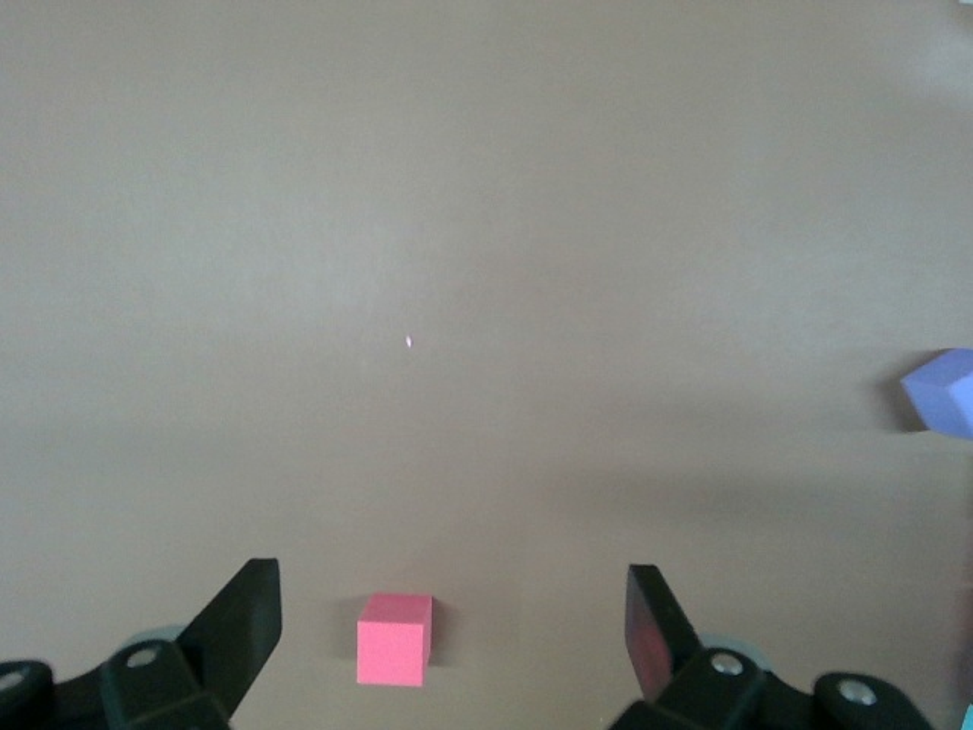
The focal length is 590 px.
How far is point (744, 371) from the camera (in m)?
0.563
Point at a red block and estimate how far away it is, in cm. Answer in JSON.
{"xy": [396, 639], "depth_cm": 52.9}
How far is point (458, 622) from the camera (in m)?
0.588
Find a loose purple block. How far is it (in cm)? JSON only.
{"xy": [943, 390], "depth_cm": 50.9}
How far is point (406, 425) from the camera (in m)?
0.571
